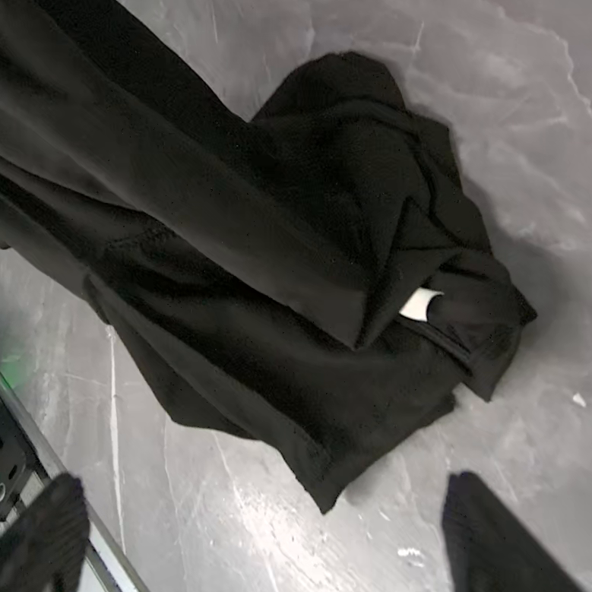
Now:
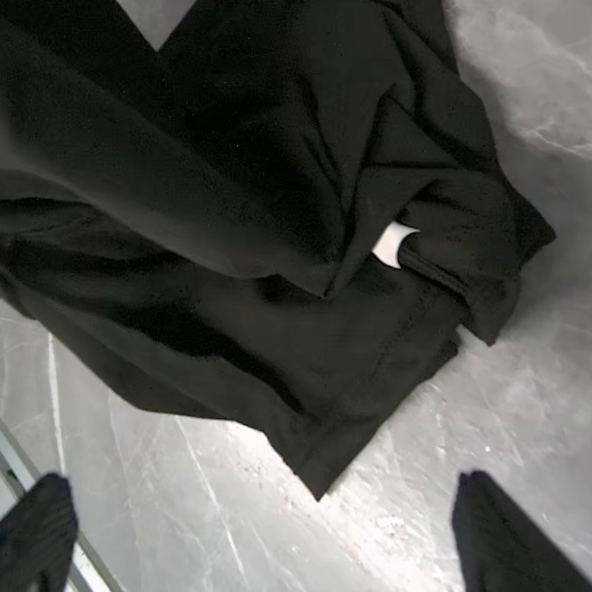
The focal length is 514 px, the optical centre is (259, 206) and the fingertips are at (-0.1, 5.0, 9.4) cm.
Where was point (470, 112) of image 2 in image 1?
[470, 216]
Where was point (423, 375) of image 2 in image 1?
[425, 420]
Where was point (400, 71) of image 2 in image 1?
[419, 182]
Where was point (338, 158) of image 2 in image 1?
[374, 241]
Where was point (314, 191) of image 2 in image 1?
[358, 256]
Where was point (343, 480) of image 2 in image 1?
[367, 515]
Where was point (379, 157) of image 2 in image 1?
[405, 243]
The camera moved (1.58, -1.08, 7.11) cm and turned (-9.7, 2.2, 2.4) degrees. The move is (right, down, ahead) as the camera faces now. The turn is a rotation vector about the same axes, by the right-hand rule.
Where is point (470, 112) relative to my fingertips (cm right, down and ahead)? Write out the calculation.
Match in image 1: (470, 216)
Lens distortion: small
With the camera's turn undone = (470, 216) rotated by (9.7, -2.2, -2.4) degrees = (448, 120)
Shift in x = 448 - 470 = -22 px
Pixels from centre = 448 - 259 = 189 px
Depth = (focal length * move right - pixels from centre * move ahead) / shift = (514 * 1.58 - 189 * 7.11) / (-22) = (812.12 - 1343.79) / (-22) = -531.67 / (-22) = 24.2 cm
Right of the camera ~ 9.9 cm
Down from the camera ~ -4.1 cm
Offset = (right, down, depth) - fingertips = (9.9, -4.1, 24.2) - (-0.1, 5.0, 9.4) = (10.0, -9.1, 14.8) cm
Would the fingertips close on that exact spot? no
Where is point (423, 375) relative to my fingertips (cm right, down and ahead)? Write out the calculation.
Match in image 1: (425, 420)
Lens distortion: small, but non-square pixels can throw off triangulation
Estimated depth ~ 22.3 cm
Right of the camera ~ 7.1 cm
Down from the camera ~ 6.9 cm
Offset = (right, down, depth) - fingertips = (7.1, 6.9, 22.3) - (-0.1, 5.0, 9.4) = (7.2, 1.9, 12.9) cm
Would the fingertips close on that exact spot? no
